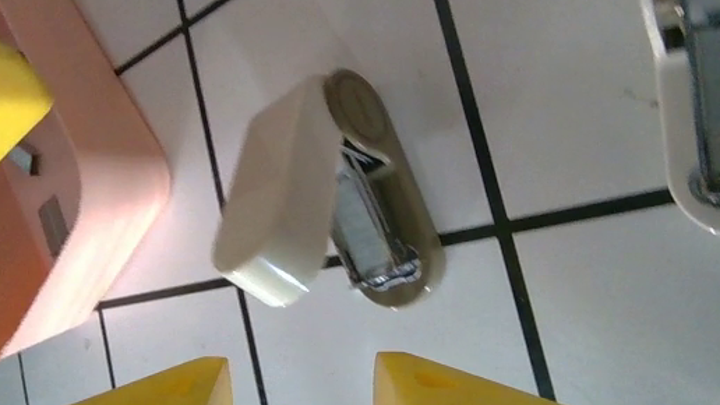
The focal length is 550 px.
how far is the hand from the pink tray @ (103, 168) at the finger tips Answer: about 12.8 cm
